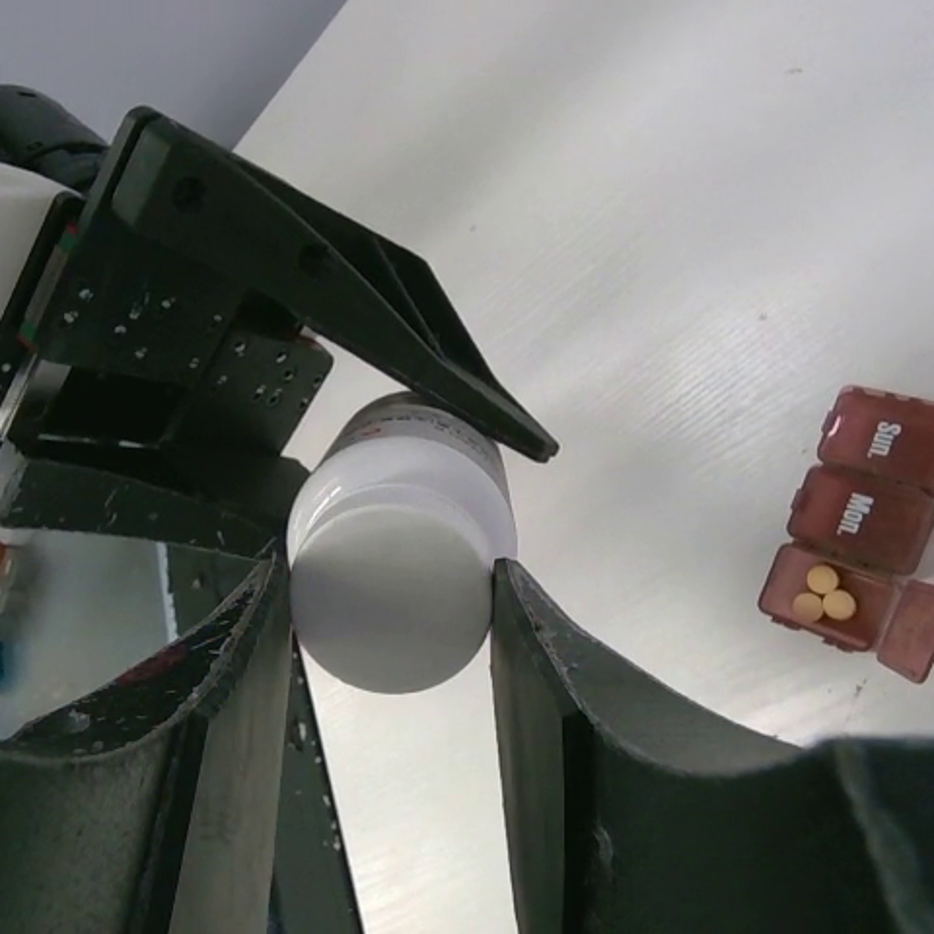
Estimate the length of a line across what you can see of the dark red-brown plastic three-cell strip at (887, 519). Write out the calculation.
Physical size ≈ 8.6 cm
Opposite edges: (842, 649), (928, 401)
Size in pixels = √((928 − 842)² + (649 − 401)²) = 262 px
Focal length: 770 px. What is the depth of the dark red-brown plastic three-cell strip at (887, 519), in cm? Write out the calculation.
Distance = focal length × physical size / size in pixels = 770 × 8.6 / 262 = 25.3 cm
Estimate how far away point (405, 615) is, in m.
0.143
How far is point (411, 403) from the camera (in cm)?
19.4
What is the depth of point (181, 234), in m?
0.162
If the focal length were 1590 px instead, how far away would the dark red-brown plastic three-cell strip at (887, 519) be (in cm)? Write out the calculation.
Distance = focal length × physical size / size in pixels = 1590 × 8.6 / 262 = 52.2 cm
